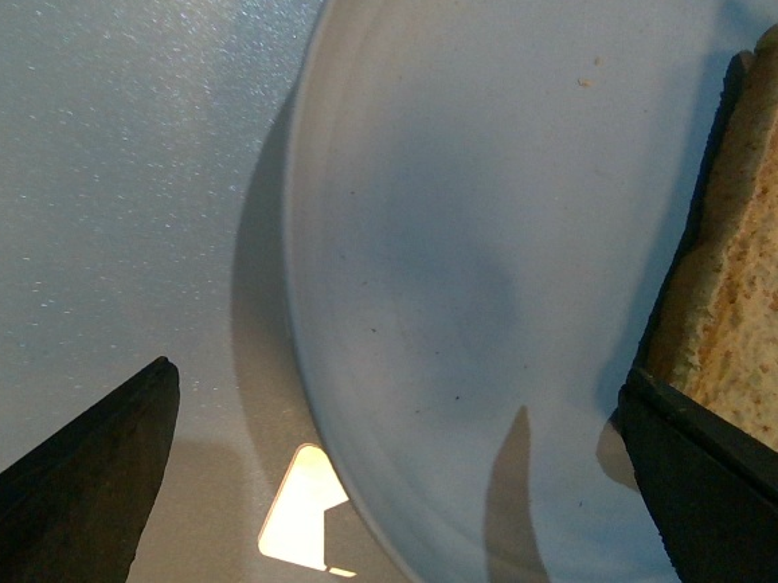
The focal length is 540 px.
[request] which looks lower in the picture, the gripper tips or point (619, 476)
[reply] Point (619, 476)
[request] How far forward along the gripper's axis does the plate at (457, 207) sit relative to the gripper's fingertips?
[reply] 1.4 in
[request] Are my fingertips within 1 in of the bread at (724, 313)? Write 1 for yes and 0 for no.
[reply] 0
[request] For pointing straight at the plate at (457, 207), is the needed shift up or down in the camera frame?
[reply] Up
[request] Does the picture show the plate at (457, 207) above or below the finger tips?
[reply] Above
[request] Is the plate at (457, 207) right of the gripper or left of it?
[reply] Right
